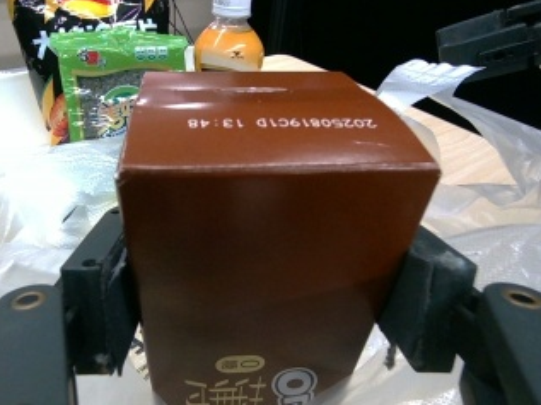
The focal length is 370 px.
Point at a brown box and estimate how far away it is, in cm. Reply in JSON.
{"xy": [273, 233], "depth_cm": 6.8}
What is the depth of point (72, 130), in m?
0.313
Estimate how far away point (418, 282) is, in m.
0.072
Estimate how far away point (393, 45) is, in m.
1.174
